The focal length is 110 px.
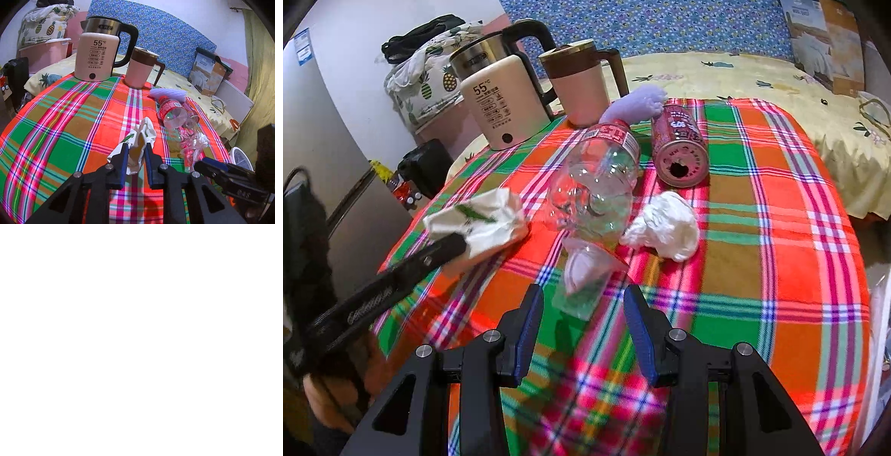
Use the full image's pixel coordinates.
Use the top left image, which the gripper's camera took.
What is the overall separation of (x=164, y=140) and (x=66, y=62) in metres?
0.814

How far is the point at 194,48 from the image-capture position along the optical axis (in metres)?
1.117

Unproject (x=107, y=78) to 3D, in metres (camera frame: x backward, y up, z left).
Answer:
(-0.342, 0.141, 0.101)

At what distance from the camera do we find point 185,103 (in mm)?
273

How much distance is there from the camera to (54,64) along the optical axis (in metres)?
0.498

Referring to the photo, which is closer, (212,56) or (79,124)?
(79,124)

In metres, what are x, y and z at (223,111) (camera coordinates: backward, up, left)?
(-0.900, 0.087, -0.981)

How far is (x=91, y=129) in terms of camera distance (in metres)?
0.169

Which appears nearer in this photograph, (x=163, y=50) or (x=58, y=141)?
(x=58, y=141)

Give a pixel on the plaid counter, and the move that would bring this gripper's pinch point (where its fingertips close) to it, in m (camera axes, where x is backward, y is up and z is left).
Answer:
(69, 121), offset (-0.032, 0.031, 0.120)

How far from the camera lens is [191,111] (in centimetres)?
25.4

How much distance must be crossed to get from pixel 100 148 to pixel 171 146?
135 millimetres

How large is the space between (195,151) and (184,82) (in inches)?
50.10

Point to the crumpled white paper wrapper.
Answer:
[137, 143]

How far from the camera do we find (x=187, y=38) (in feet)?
3.385

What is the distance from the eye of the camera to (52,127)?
0.452ft

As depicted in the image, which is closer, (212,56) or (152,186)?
(152,186)

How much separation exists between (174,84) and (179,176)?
3.235 ft

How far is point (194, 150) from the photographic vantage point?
16.0cm
